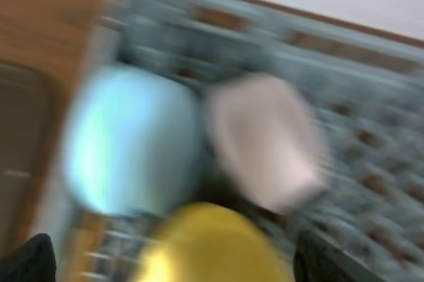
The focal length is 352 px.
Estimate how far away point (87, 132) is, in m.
0.230
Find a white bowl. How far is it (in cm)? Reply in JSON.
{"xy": [262, 141], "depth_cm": 27.4}
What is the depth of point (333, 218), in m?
0.345
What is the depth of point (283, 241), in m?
0.327
